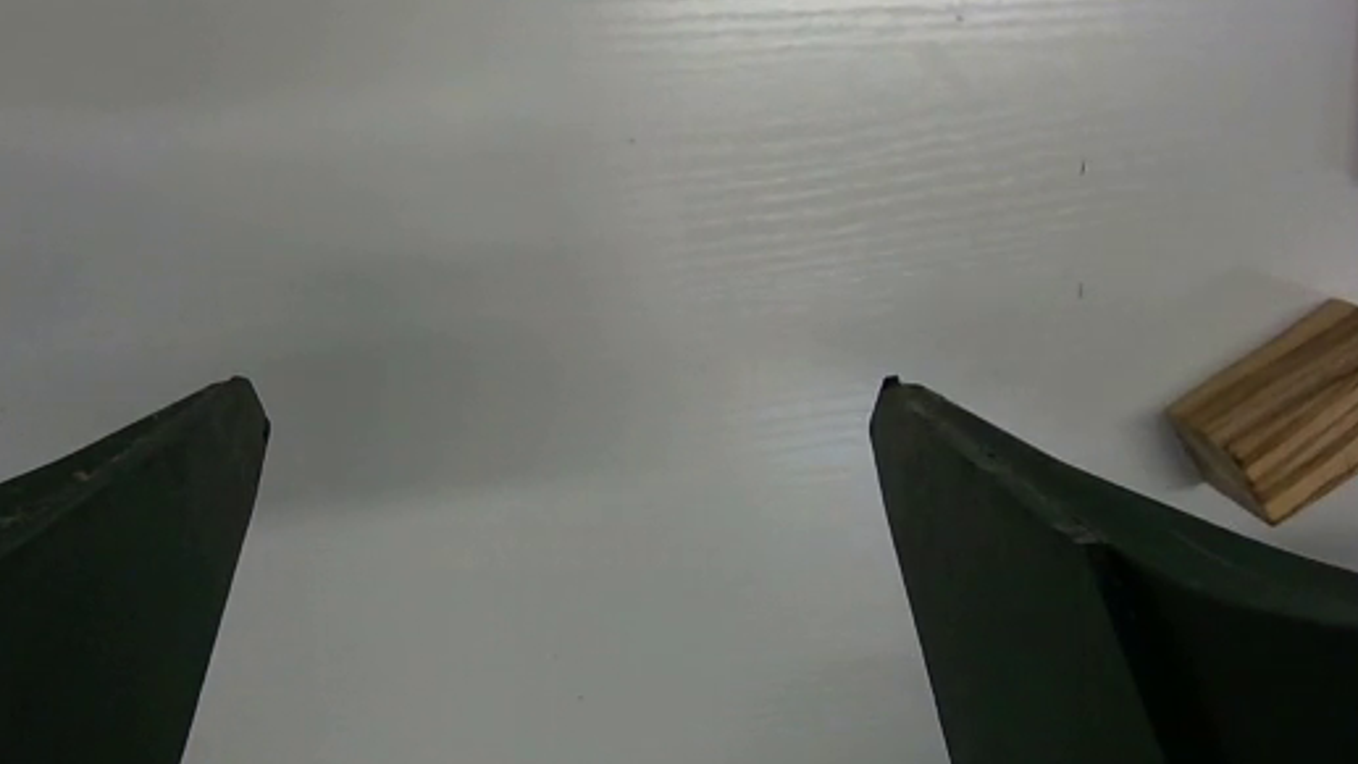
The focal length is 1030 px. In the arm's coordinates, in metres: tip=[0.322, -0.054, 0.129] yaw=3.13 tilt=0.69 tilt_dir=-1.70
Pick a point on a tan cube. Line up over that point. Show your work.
Tan cube: at (1325, 400)
Where the gripper would land: (536, 260)
Offset right in the image: about 0.206 m
Offset up in the image: about -0.040 m
Image right, in the arm's axes = (cos(yaw), sin(yaw)) = (cos(3.13), sin(3.13)) = (-1.000, 0.012)
Image up, in the arm's axes = (-sin(yaw), cos(yaw)) = (-0.012, -1.000)
Move = offset right * image right + offset up * image up = 0.206 * (-1.000, 0.012) + (-0.040) * (-0.012, -1.000) = (-0.206, 0.042) m
Goal = tip + move = (0.322, -0.054) + (-0.206, 0.042) = (0.116, -0.012) m
Distance to move = sqrt((-0.206)^2 + 0.042^2) = 0.210 m
Lined up before moving (within 0.02 m)? 0.210 >= 0.02, so no
